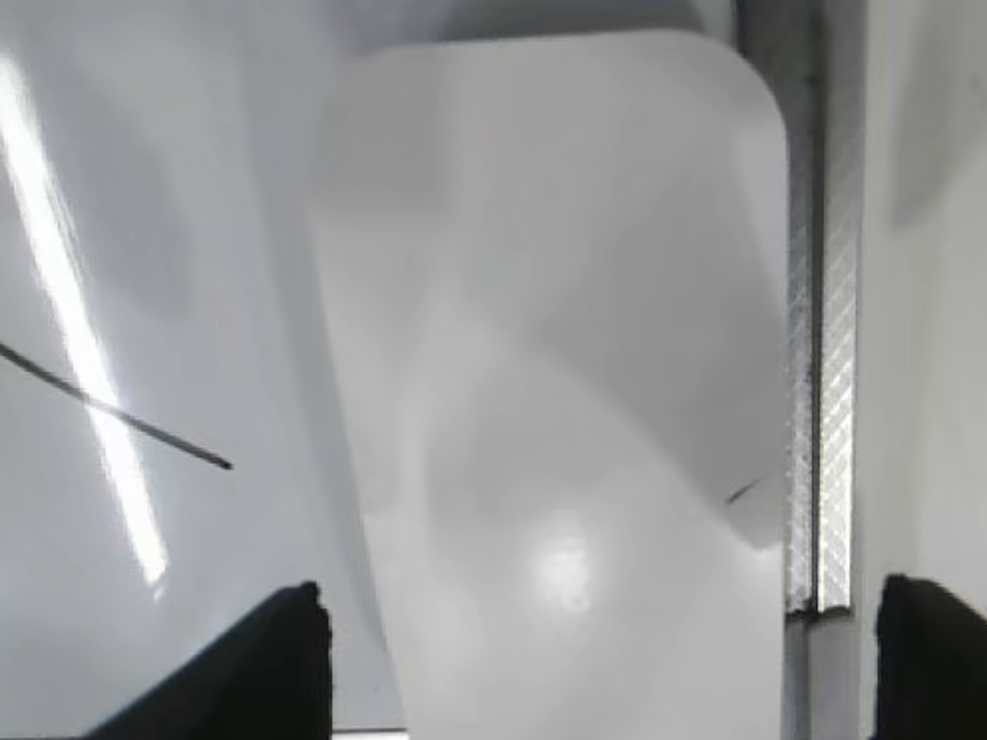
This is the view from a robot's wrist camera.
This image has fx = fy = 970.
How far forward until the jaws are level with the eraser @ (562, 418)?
2.2 cm in the pointing direction.

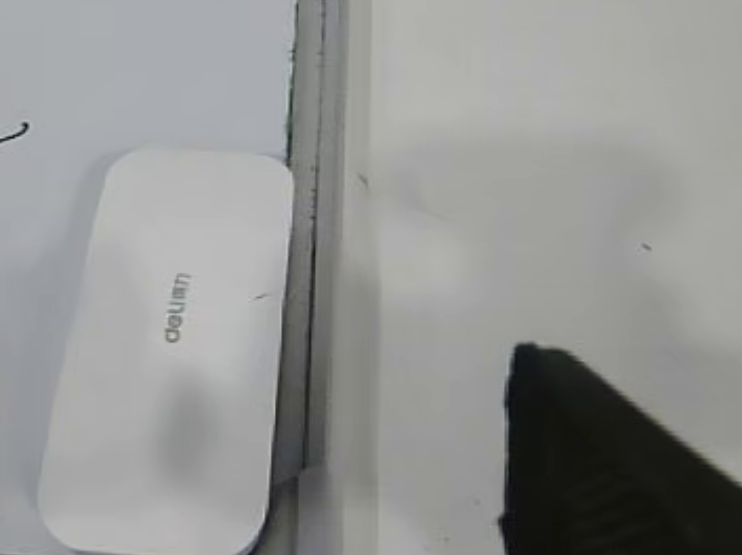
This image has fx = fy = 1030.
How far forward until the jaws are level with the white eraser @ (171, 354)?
14.2 cm in the pointing direction.

